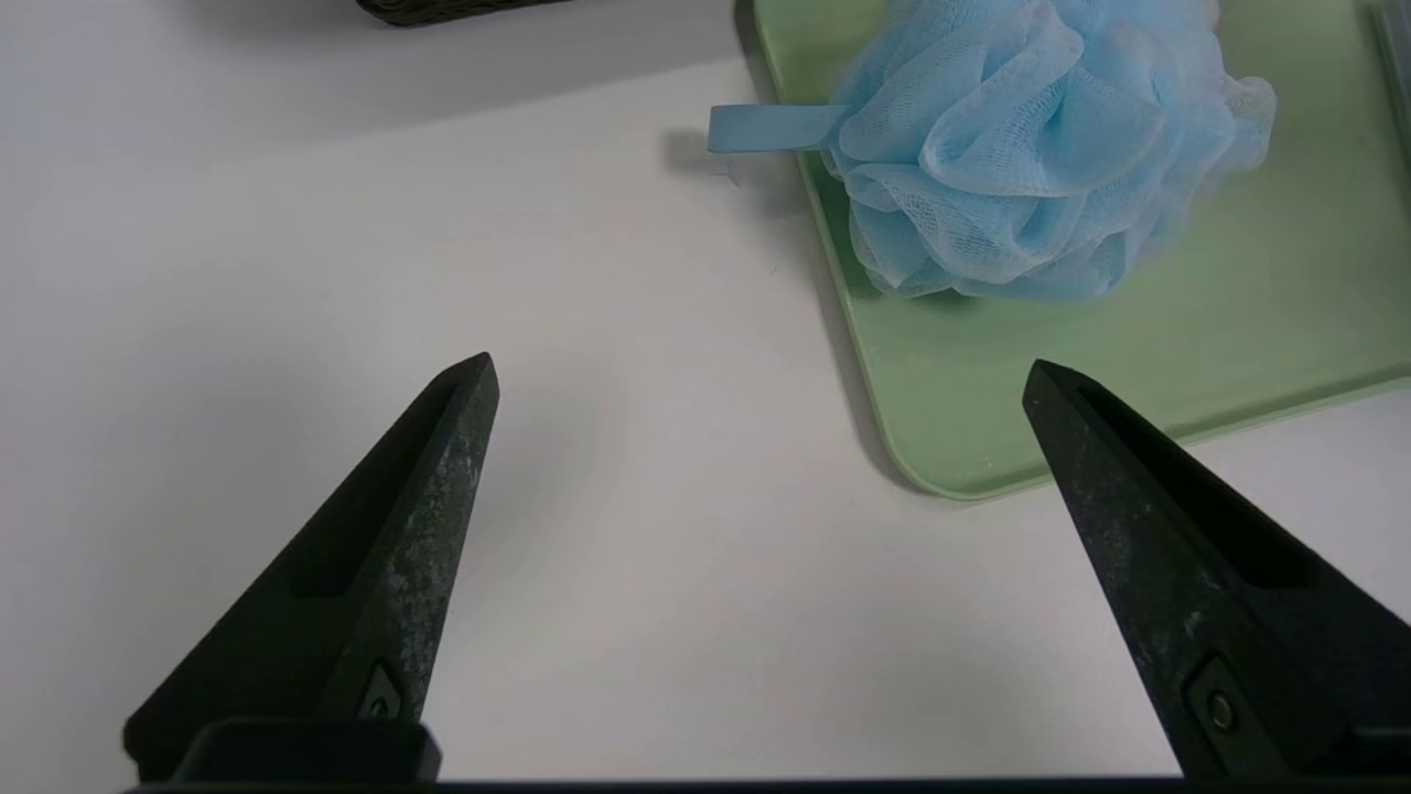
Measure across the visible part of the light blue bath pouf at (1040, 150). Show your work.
Real size: about 19.8 cm
Edge pixels: (710, 150), (1269, 150)
Size in the image = 1269 - 710 = 559 px
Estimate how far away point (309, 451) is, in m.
0.29
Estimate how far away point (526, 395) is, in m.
0.30
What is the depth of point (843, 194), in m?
0.32
